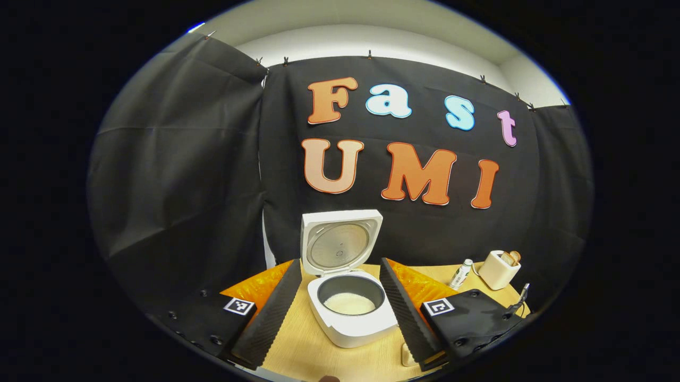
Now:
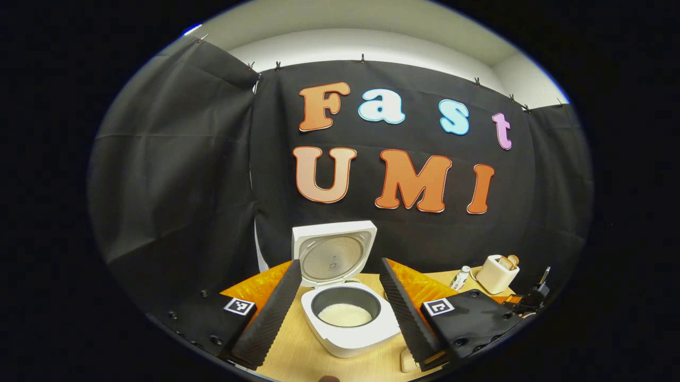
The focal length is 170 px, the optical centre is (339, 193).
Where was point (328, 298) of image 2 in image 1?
[333, 286]
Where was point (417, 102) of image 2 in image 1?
[423, 97]
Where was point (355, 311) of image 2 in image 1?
[359, 300]
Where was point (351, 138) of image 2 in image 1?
[359, 131]
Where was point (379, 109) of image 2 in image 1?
[386, 103]
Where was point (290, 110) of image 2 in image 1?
[299, 103]
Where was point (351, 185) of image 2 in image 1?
[358, 176]
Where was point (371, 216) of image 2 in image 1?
[377, 207]
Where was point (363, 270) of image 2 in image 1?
[368, 261]
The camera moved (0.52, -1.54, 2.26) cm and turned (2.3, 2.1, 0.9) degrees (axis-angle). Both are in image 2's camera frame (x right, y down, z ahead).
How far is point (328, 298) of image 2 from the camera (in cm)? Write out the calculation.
Match in image 1: (333, 286)
Lens distortion: too large to triangulate
Depth by eye ≈ 44.8 cm
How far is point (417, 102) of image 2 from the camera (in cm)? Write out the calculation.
Match in image 1: (423, 97)
Lens distortion: too large to triangulate
Depth by eye ≈ 70.5 cm
